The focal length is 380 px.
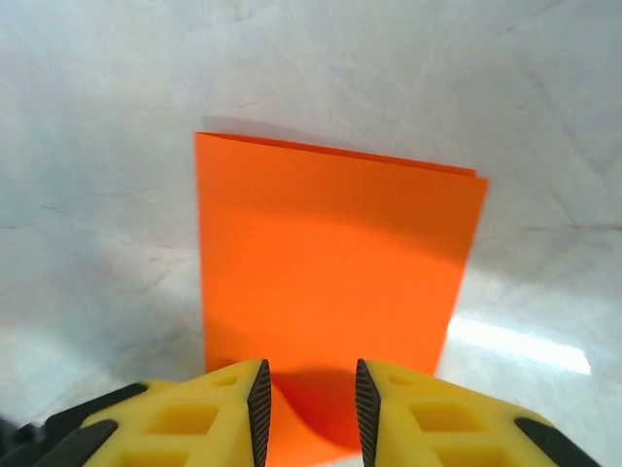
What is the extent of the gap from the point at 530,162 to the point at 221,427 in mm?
99

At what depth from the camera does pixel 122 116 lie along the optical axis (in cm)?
16.2

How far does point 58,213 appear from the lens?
0.20m

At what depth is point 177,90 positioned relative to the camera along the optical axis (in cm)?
14.6

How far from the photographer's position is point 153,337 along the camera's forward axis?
19.6 centimetres

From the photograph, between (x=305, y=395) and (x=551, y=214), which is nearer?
(x=551, y=214)

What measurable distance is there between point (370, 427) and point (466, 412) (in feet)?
0.06

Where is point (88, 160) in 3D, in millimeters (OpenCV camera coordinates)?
(-102, -35, 179)

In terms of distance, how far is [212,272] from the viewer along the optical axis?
0.17 meters

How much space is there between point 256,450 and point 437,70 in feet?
0.34

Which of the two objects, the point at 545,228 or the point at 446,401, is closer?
the point at 446,401

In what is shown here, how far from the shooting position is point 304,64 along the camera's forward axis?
12.2 cm

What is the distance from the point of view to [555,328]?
112 mm

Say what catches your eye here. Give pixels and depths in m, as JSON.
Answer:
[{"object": "paper", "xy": [330, 282], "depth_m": 0.140}]

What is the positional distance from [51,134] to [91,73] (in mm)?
45

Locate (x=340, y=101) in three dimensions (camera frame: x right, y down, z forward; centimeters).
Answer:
(1.1, -4.2, 12.0)

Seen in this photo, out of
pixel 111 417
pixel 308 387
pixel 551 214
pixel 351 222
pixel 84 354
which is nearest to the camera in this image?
pixel 111 417

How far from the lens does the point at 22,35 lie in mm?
174
